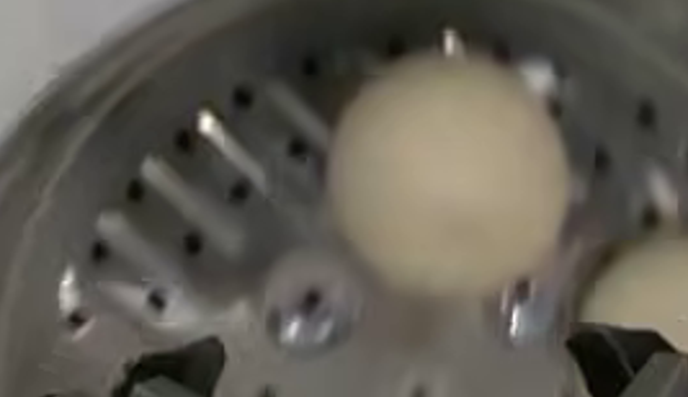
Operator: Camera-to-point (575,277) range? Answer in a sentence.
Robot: It's roughly 0.288 m from the lens.
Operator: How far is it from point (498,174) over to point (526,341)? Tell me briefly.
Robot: approx 0.082 m
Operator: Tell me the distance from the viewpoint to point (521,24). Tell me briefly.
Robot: 0.270 m from the camera.
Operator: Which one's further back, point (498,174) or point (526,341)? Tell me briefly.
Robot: Probably point (526,341).
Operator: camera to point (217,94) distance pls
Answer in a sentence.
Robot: It's 0.269 m away.
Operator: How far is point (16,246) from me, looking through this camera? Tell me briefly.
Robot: About 0.257 m.
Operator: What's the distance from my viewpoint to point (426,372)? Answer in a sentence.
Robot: It's 0.289 m away.
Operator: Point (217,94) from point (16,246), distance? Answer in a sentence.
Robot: It's about 0.076 m.
